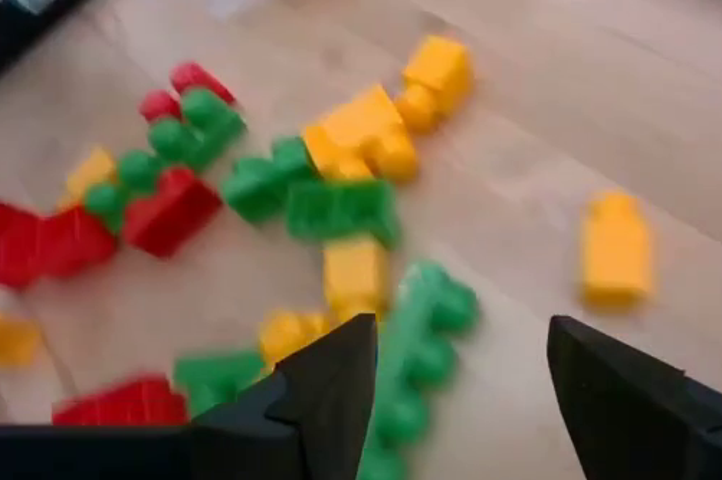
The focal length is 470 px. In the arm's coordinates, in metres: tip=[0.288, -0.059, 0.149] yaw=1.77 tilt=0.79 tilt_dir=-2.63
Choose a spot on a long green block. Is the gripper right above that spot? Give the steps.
Long green block: at (414, 347)
Spot straight below the gripper: (527, 388)
Offset right in the picture ≈ -0.053 m
Offset up in the picture ≈ 0.019 m
Picture right, in the arm's axes = (cos(yaw), sin(yaw)) = (cos(1.77), sin(1.77)) = (-0.198, 0.980)
Picture up, in the arm's axes = (-sin(yaw), cos(yaw)) = (-0.980, -0.198)
Move = offset right * picture right + offset up * picture up = -0.053 * (-0.198, 0.980) + 0.019 * (-0.980, -0.198) = (-0.008, -0.056) m
New position = tip + move = (0.288, -0.059) + (-0.008, -0.056) = (0.280, -0.115) m
Distance to move = sqrt((-0.008)^2 + (-0.056)^2) = 0.057 m
Lined up (within 0.02 m)? 0.057 >= 0.02, so no
